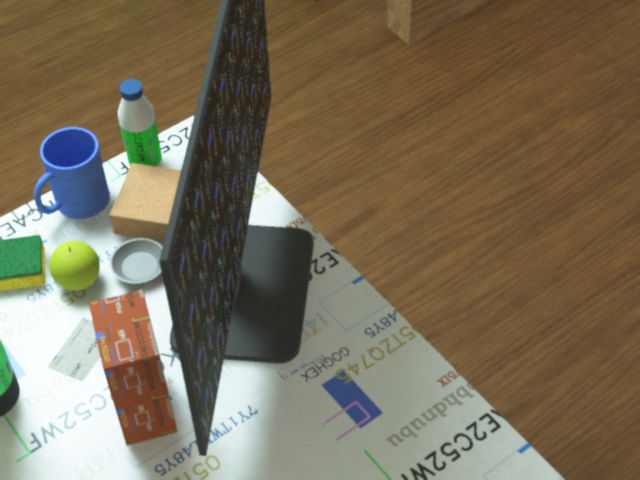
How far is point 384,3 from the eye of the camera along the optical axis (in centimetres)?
287.5

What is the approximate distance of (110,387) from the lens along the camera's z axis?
1293mm

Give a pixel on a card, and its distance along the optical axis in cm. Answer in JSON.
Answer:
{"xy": [77, 352], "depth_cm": 148.3}

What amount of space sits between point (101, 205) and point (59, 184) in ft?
0.251

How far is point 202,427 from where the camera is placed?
4.130 ft

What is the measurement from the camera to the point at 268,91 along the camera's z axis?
1615mm

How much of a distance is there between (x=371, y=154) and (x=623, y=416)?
0.804m

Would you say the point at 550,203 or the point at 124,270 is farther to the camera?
the point at 550,203

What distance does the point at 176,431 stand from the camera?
55.32 inches

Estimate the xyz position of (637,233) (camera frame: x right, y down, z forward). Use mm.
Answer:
(661, -14, 2397)

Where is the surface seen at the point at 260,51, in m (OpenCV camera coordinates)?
(-0.078, -0.247, 1.509)

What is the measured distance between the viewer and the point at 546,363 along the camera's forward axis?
86.66 inches

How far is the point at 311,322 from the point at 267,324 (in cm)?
5.8

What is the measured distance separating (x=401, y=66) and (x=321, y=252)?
4.075 feet

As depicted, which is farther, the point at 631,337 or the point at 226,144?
the point at 631,337

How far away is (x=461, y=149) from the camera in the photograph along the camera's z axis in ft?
8.389

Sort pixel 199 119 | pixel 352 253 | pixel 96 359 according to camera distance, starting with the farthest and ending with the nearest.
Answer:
1. pixel 352 253
2. pixel 96 359
3. pixel 199 119

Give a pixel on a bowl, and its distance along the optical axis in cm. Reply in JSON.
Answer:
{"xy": [136, 260], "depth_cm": 157.2}

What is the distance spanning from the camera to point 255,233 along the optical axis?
5.217 feet
